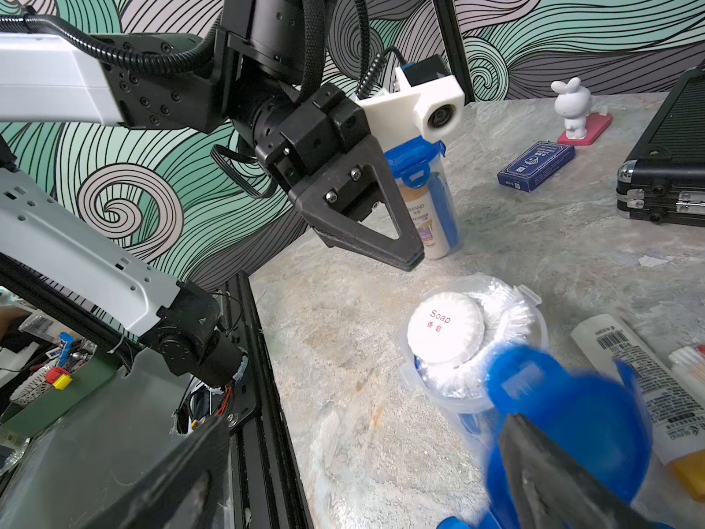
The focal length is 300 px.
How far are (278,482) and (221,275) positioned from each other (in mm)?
518

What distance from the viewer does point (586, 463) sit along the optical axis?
0.12 m

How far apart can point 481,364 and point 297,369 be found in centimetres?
31.3

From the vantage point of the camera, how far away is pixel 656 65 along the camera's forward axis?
17.01 inches

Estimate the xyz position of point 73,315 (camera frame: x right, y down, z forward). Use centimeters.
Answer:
(-54.7, 9.3, 59.5)

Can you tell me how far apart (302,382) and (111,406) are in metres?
0.46

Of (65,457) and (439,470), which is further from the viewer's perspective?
(65,457)

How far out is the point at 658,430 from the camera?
193 mm

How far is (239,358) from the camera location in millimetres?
450

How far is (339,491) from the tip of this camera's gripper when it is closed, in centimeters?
23.9

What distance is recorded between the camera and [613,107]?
488 mm

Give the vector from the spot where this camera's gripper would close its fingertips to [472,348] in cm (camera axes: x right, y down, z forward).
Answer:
(6.2, -0.8, 6.2)

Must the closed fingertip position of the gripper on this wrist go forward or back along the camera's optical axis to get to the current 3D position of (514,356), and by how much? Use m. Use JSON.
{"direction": "forward", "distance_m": 0.049}

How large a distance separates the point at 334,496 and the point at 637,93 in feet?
2.26

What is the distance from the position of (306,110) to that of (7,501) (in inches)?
31.99

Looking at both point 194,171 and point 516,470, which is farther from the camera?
point 194,171

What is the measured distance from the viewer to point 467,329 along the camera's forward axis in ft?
0.54

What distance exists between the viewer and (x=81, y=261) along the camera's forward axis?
317 mm

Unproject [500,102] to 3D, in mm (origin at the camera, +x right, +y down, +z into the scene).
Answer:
(357, -364, 706)

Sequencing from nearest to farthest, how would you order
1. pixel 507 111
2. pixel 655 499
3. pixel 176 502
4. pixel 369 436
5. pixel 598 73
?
pixel 176 502
pixel 655 499
pixel 369 436
pixel 598 73
pixel 507 111

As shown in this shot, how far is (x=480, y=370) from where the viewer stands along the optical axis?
0.15 meters

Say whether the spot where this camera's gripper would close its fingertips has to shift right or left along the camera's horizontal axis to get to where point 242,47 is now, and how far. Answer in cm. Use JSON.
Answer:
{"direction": "left", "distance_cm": 8.0}

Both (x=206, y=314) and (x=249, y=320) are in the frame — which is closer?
(x=206, y=314)

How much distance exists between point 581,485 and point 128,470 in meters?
0.57

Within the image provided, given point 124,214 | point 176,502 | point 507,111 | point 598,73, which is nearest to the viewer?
point 176,502

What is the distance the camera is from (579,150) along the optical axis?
1.487 ft

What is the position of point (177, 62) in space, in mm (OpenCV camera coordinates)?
(-117, -126, 200)
